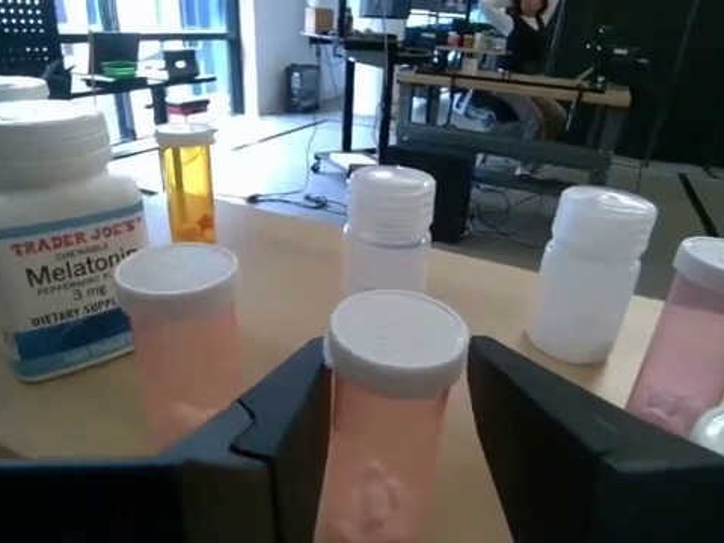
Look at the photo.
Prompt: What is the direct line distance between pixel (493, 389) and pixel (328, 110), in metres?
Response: 5.575 m

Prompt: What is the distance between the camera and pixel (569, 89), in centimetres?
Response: 248.5 cm

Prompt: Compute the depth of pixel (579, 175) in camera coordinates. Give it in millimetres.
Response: 3229 mm

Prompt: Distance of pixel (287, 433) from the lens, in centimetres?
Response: 6.4 cm

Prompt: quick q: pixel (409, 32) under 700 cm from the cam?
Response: yes

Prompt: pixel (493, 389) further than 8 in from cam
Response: no

